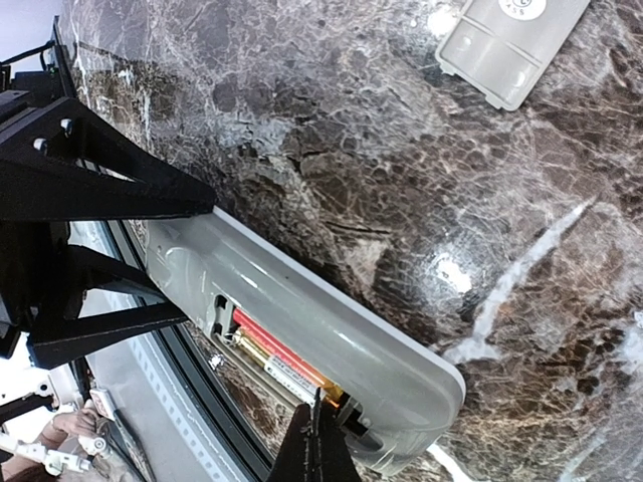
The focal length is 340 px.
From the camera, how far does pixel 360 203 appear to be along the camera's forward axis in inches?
3.81

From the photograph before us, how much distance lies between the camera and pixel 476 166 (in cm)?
7.3

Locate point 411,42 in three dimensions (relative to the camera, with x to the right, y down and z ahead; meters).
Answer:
(0.025, -0.051, 0.076)

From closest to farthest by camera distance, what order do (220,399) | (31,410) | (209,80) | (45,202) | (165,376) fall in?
(45,202) → (209,80) → (220,399) → (165,376) → (31,410)

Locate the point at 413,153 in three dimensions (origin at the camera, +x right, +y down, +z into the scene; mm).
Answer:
(26, -23, 83)

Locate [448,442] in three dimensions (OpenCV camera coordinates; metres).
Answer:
(0.044, 0.064, 0.092)

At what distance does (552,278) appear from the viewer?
0.217 ft

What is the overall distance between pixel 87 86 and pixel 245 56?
24.2 centimetres

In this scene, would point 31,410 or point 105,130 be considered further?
point 31,410

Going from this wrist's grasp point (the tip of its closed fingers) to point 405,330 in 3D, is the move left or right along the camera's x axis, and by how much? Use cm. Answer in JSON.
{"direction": "right", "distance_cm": 2.7}

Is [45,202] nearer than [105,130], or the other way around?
[45,202]

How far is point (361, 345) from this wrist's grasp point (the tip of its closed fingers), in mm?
29

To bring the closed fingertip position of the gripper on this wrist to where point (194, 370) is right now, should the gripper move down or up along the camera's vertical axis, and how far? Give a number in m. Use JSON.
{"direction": "down", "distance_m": 0.028}

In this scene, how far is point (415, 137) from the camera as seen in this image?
0.268 ft

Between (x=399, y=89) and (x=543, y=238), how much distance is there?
0.051m

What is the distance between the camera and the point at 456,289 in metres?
0.083

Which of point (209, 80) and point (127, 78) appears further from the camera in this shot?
point (127, 78)

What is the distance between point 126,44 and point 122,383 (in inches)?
14.36

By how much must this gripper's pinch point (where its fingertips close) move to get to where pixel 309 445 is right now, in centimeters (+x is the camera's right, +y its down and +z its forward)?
(-0.1, -0.4, -2.2)

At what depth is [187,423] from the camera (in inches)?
8.89

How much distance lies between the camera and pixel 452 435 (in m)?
0.090

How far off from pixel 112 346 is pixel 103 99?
10.46 inches

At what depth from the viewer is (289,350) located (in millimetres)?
97

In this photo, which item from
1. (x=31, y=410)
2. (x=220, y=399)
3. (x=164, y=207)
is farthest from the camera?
(x=31, y=410)

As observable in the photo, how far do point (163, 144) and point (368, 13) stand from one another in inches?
4.97

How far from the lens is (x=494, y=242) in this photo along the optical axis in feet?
0.244

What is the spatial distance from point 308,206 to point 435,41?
0.205 feet
